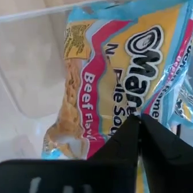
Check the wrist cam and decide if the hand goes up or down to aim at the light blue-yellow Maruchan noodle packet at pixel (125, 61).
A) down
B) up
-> B
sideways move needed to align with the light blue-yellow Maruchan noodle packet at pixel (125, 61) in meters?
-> 0.008 meters to the left
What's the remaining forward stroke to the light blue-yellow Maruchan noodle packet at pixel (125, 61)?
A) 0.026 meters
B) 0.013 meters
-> B
